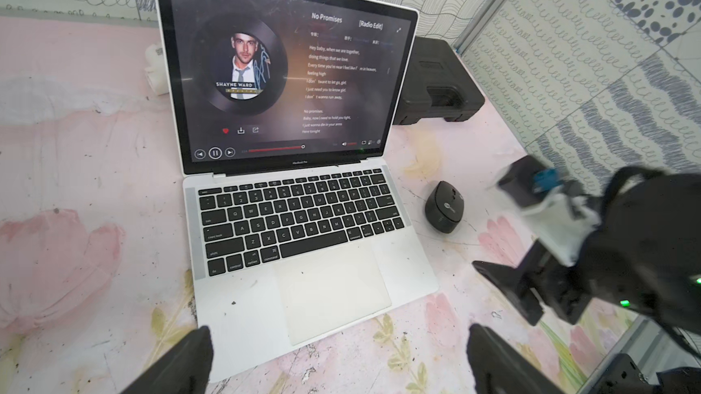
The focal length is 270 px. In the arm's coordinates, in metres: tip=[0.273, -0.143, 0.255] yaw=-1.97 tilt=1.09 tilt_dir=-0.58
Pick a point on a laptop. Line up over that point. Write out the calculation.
Laptop: pixel (301, 214)
Where the gripper would land: (266, 372)
Offset right in the picture ≈ 0.020 m
Offset up in the picture ≈ 0.169 m
Picture right, in the arm's axes = (cos(yaw), sin(yaw)) = (cos(-1.97), sin(-1.97)) = (-0.389, -0.921)
Picture up, in the arm's axes = (-sin(yaw), cos(yaw)) = (0.921, -0.389)
Move = offset right · picture right + offset up · picture up = 0.020 · (-0.389, -0.921) + 0.169 · (0.921, -0.389) = (0.148, -0.084) m
Goal = tip + move = (0.273, -0.143) + (0.148, -0.084) = (0.421, -0.227) m
Length of the move = √(0.148² + (-0.084)²) = 0.170 m
Already lined up (within 0.02 m)? 0.170 ≥ 0.02, so no
